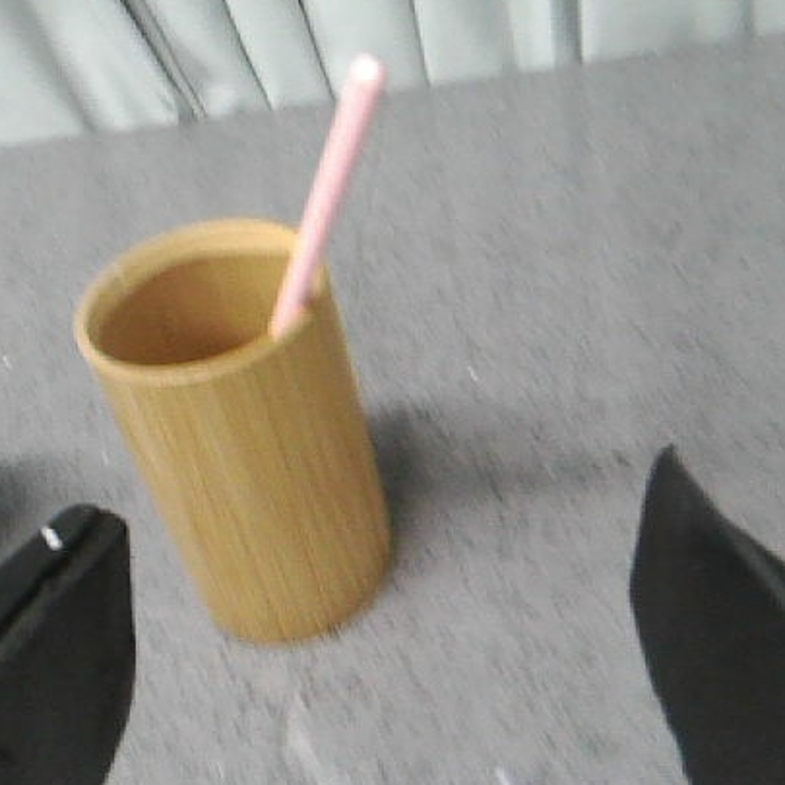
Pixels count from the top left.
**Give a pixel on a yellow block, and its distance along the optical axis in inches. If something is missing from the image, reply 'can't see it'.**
can't see it

